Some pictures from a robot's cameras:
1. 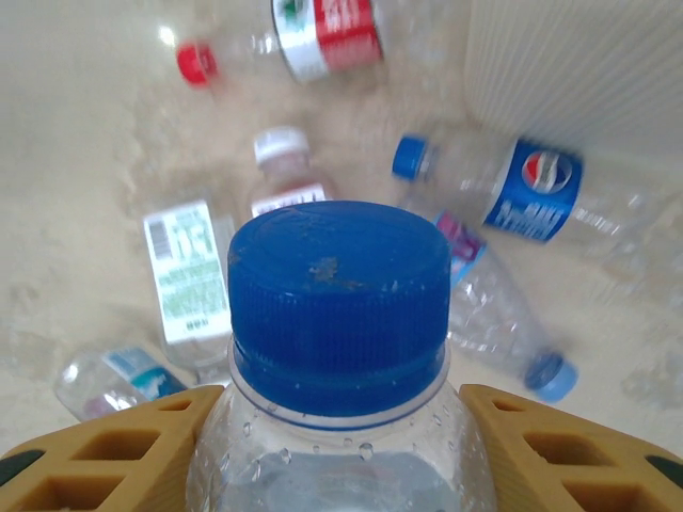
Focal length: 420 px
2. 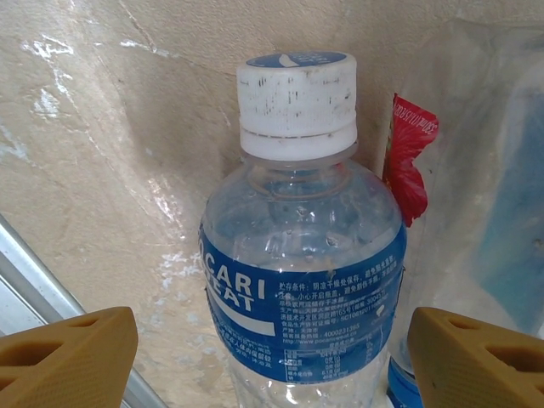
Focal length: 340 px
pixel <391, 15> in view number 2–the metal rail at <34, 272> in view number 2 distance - 17 cm.
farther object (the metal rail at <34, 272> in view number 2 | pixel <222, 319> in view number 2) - The metal rail at <34, 272> in view number 2.
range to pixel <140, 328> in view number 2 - 17 cm.
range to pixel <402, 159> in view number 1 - 28 cm.
